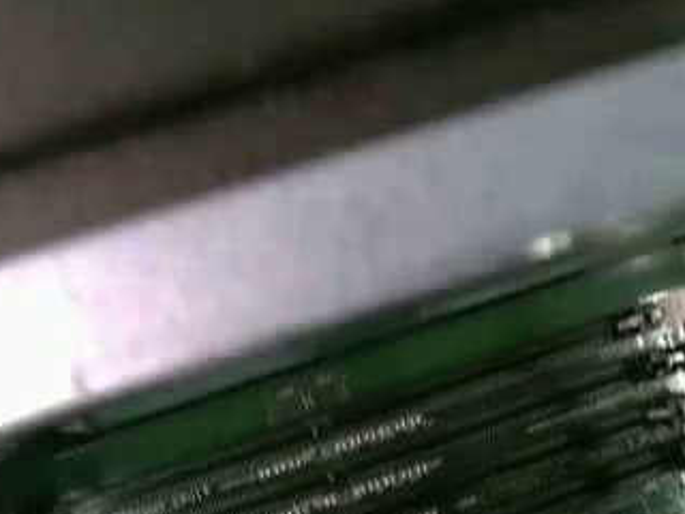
Query: Is the surface at 437,354 in front of the surface at 589,157, as seen from the camera? Reply YES or NO.
Result: NO
Query: Which is farther away in this picture, the surface at 606,63 or the surface at 630,440?
Result: surface at 630,440
Query: Okay, how far behind the surface at 170,296 does the surface at 195,407 sit (millimeters)?
Result: 147
Query: Tell me the distance between the camera and the surface at 255,401. Report lengths in millimeters.
Result: 182
